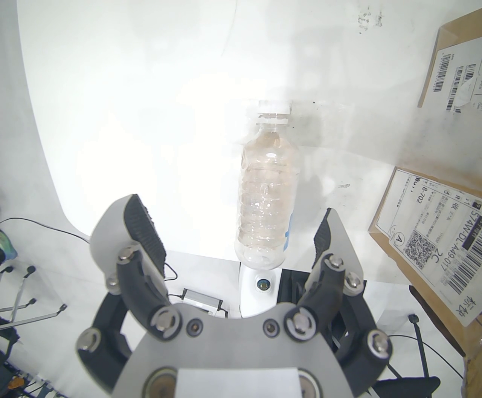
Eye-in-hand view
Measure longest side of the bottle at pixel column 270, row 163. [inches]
6.8 in.
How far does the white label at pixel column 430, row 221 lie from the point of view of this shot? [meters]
0.156 m.
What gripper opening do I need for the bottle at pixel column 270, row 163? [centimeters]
5.8 cm.
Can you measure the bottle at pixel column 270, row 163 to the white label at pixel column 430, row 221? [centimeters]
16.1 cm.
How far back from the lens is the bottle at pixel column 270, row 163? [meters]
0.171 m.
